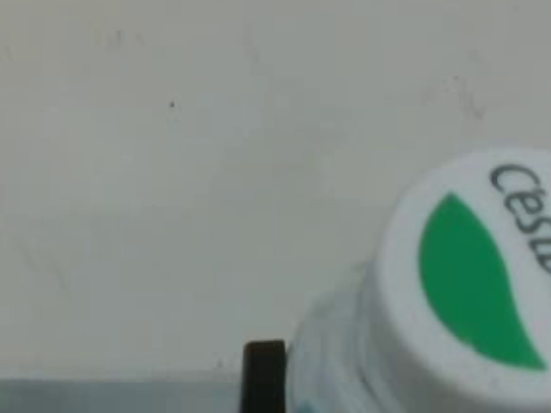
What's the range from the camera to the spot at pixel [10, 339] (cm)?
41.0
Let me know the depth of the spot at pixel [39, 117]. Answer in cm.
45.4
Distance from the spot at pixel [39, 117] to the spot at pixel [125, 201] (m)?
0.052
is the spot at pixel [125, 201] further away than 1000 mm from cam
Nope.
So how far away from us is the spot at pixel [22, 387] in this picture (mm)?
319
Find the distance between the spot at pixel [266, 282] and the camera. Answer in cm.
41.9
